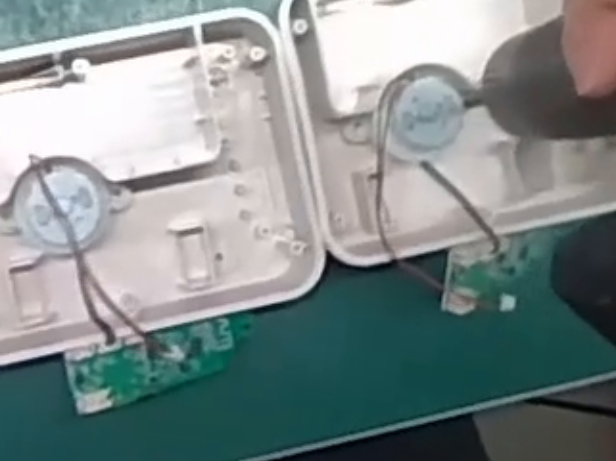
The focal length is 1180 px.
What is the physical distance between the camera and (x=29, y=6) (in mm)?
416

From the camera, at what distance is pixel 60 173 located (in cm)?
38.0

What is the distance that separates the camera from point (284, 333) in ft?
1.694

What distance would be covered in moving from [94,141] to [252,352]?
0.135 metres

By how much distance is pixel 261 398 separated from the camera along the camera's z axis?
1.691 feet

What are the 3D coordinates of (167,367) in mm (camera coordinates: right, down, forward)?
(-48, 47, 402)

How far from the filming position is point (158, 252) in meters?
0.423

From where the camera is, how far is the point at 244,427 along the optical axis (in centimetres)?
51.4

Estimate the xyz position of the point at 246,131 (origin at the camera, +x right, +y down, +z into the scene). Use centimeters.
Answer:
(-2.2, -3.6, 42.8)

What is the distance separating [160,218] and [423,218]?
0.097m

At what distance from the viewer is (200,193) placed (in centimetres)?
42.4

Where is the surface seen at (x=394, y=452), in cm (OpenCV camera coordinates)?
(3.8, 9.7, 52.5)

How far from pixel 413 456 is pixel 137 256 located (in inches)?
6.78

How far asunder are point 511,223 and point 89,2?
16.9 centimetres

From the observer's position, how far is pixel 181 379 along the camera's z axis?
1.328 ft

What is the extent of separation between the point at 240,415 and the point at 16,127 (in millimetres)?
172

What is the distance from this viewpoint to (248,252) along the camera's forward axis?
42.7cm

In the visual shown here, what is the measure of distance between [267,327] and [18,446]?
11.7 centimetres
